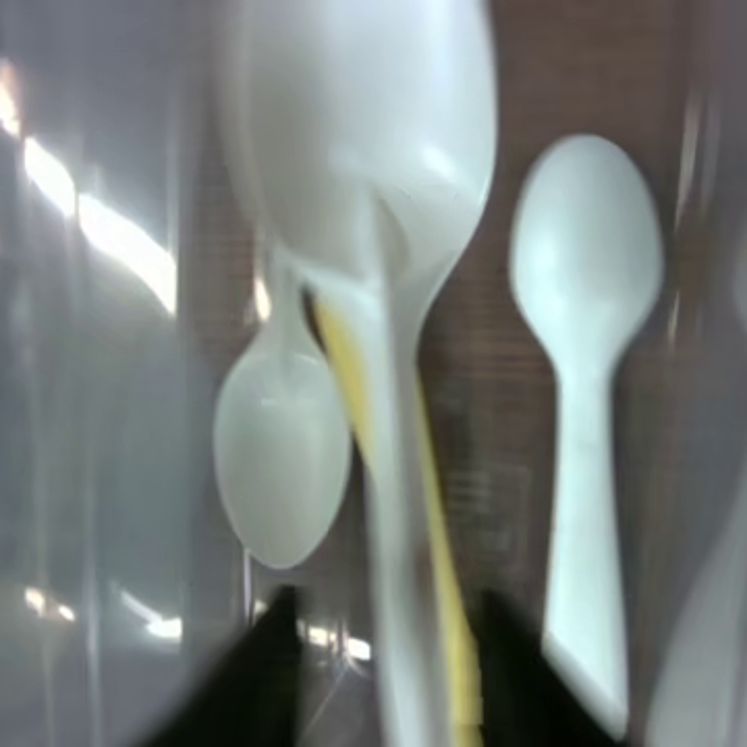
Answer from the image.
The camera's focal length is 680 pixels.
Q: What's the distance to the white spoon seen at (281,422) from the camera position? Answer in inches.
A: 7.4 in
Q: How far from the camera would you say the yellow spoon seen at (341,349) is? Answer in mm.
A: 177 mm
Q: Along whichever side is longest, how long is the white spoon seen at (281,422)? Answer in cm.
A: 8.8 cm
